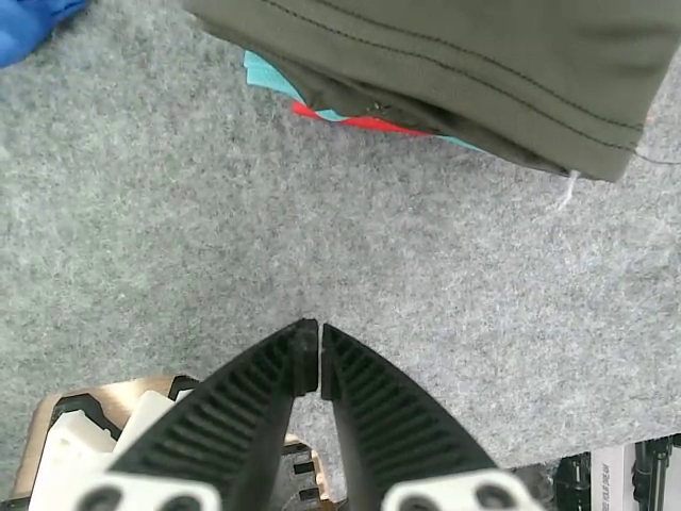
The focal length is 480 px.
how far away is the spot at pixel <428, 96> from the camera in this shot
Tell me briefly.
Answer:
In this image, the depth of the spot at pixel <428, 96> is roughly 5.7 in.
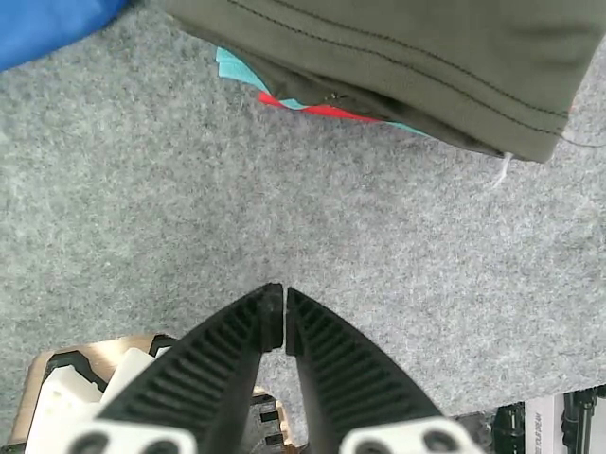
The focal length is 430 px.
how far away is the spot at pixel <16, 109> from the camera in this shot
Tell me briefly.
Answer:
In this image, the depth of the spot at pixel <16, 109> is roughly 7.7 in.
